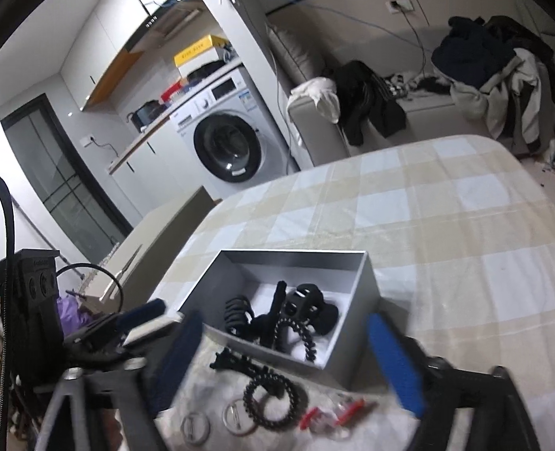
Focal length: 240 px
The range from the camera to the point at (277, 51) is 109 cm.
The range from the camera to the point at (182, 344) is 8 cm.
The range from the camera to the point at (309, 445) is 13 cm.
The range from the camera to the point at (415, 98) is 91 cm.
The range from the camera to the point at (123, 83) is 185 cm.
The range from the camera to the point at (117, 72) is 159 cm.
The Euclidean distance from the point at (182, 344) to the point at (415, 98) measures 126 cm.
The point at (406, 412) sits 12 cm from the camera.
